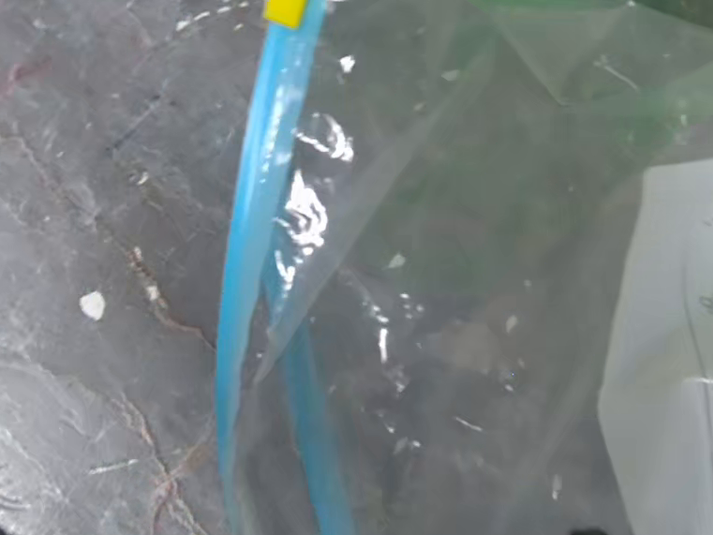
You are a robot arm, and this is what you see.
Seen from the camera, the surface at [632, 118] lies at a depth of 9.5 in.
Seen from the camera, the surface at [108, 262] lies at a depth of 7.1 in.
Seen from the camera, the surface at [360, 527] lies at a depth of 8.8 in.
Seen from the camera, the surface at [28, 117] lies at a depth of 6.5 in.
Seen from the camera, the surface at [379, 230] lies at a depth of 8.2 in.
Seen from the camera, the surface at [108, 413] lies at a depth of 7.3 in.
